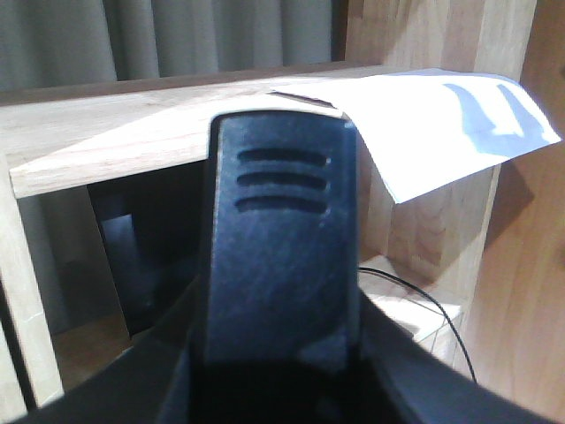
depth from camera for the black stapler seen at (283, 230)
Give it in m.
Approximately 0.088 meters.
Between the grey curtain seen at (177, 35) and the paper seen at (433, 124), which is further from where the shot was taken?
The grey curtain is further away.
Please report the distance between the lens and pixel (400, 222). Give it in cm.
About 76.2 centimeters.
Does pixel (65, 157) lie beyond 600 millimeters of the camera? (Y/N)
N
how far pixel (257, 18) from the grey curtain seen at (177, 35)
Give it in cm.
Approximately 13.4 centimeters.
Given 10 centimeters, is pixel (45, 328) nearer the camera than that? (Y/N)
N
